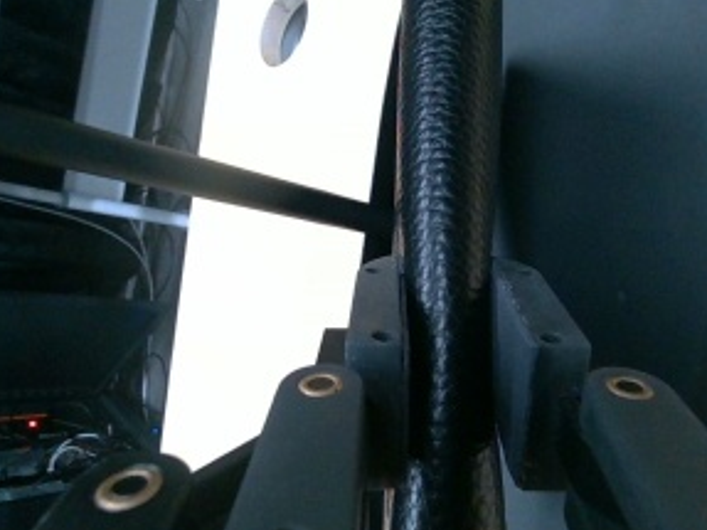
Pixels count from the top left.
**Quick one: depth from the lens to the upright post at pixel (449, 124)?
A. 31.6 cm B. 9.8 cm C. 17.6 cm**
B

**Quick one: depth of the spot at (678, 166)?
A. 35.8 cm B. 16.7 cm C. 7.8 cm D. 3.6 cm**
B

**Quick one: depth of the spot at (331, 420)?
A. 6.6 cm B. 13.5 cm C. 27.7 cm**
A

